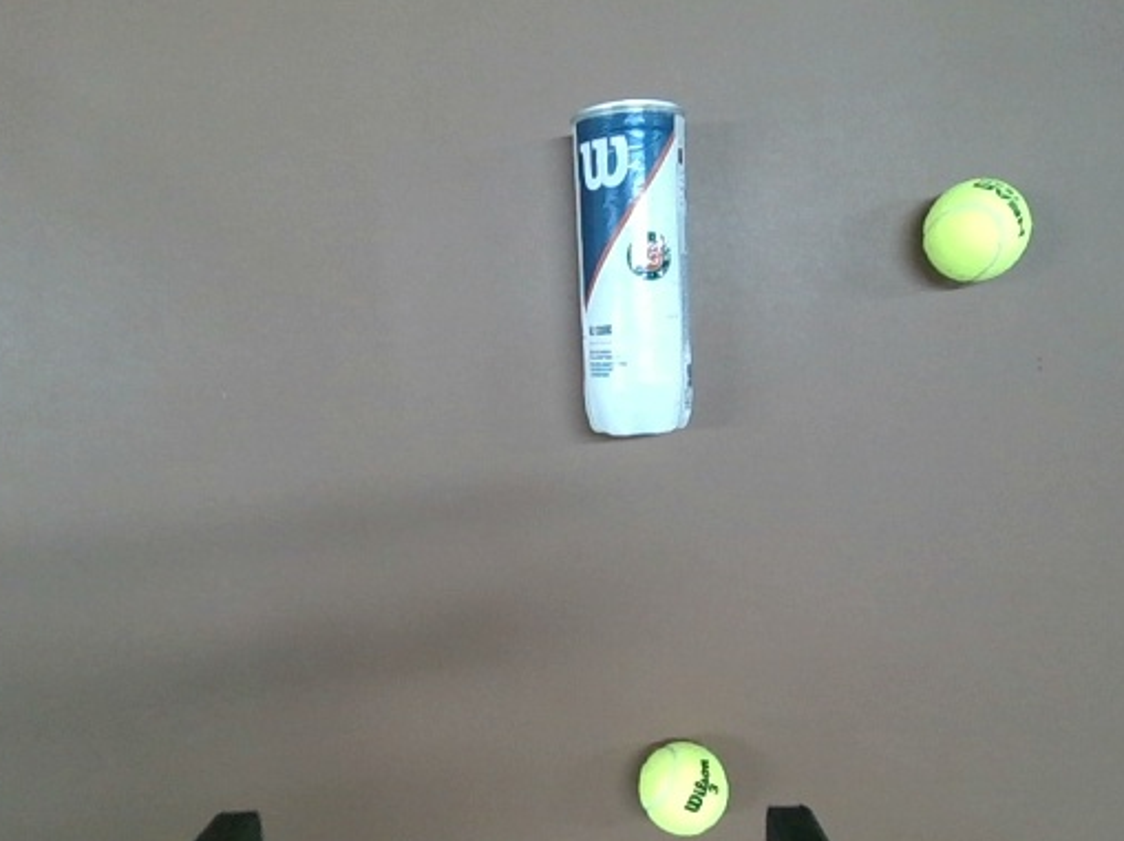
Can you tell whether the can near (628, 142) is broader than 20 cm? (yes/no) No
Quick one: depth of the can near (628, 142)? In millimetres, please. 531
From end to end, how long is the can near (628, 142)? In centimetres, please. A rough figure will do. 21
